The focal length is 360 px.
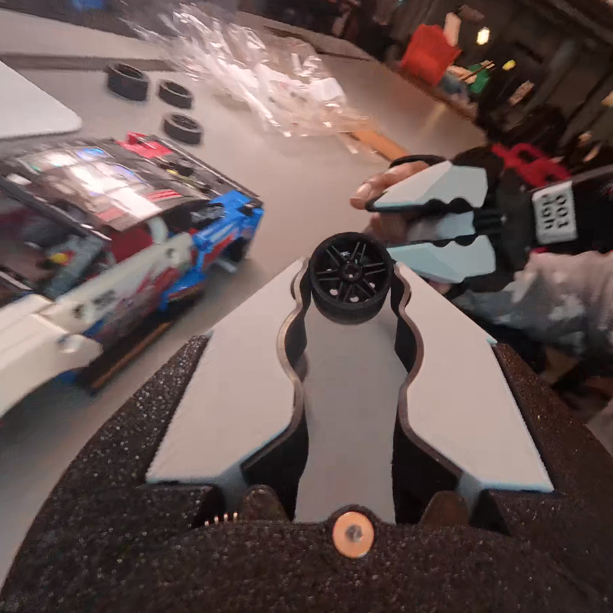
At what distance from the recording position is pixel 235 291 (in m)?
0.295

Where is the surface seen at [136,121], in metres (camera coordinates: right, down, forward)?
(-0.177, -0.200, 0.413)

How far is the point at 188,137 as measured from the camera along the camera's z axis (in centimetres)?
42.1

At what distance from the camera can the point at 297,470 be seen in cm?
7.8

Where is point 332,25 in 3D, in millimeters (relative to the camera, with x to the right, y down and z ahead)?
(322, -3140, 3979)

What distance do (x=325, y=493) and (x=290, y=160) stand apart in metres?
0.430

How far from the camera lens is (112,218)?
196 mm

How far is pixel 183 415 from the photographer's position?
7.8cm

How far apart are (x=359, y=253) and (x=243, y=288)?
0.178 metres

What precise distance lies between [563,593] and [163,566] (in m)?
0.052

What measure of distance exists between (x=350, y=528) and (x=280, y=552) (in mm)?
10

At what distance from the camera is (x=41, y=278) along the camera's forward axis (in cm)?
18.0

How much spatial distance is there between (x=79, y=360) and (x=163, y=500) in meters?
0.139

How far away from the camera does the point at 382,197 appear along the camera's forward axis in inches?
6.82

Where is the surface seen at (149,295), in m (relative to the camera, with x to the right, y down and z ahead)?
(-0.088, -0.007, 0.222)

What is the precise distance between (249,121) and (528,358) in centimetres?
49.7

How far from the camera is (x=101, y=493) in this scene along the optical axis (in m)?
0.066

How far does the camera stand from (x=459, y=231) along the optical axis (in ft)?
0.767
